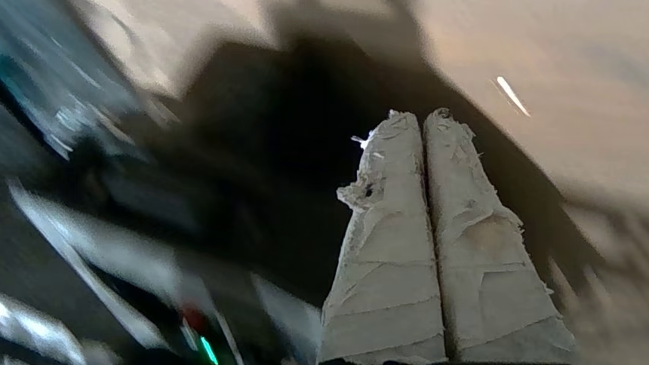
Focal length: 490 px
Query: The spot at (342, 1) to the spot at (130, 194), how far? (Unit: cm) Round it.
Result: 25 cm
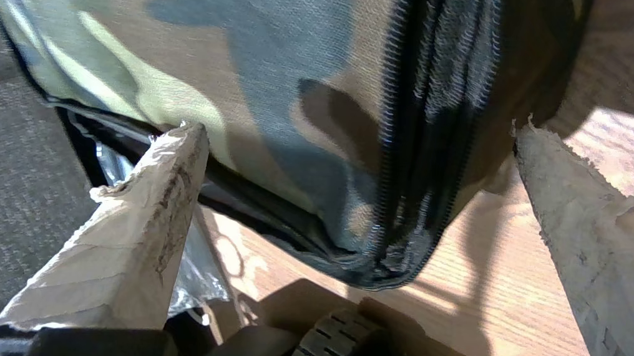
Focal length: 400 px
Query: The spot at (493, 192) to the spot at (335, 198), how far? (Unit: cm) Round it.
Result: 18 cm
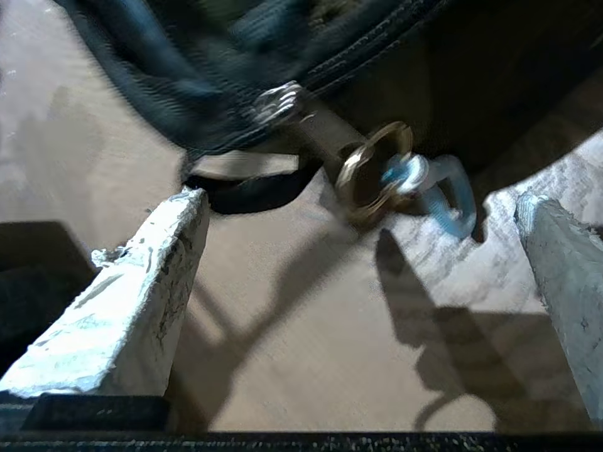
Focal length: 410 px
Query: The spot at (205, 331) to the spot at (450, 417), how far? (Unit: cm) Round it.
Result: 19 cm
